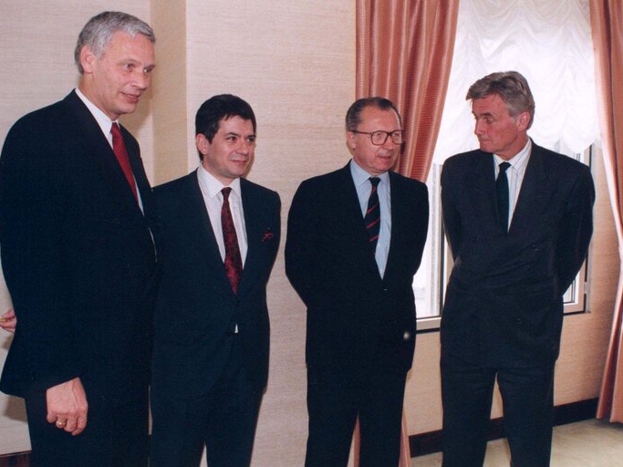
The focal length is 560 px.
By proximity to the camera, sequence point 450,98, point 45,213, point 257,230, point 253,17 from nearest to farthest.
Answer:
point 45,213 < point 257,230 < point 253,17 < point 450,98

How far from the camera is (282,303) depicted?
2651 mm

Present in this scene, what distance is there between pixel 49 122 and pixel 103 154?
154mm

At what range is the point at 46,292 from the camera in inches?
53.7

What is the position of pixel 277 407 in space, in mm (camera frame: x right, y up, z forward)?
(-158, -814, 2645)

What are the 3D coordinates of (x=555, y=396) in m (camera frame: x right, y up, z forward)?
(1.59, -1.06, 3.69)

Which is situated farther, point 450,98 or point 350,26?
point 450,98

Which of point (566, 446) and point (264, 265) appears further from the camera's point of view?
point (566, 446)

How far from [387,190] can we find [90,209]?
49.3 inches

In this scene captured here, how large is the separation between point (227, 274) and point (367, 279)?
1.81 ft

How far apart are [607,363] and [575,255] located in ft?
5.69

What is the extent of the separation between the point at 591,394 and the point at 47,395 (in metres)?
3.60

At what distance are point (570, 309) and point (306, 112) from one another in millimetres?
2347

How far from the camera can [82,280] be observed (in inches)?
58.1

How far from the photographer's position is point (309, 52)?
262 centimetres

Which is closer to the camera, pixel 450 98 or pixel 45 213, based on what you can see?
pixel 45 213

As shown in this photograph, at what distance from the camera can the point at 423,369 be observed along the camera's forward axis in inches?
131

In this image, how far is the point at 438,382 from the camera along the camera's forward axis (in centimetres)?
335

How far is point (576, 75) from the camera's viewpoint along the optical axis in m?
3.62

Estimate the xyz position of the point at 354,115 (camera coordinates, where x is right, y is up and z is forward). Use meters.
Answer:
(0.17, 0.48, 2.31)

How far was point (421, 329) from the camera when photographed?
131 inches

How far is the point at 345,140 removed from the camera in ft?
9.03

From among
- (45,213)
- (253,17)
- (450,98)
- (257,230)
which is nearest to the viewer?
(45,213)
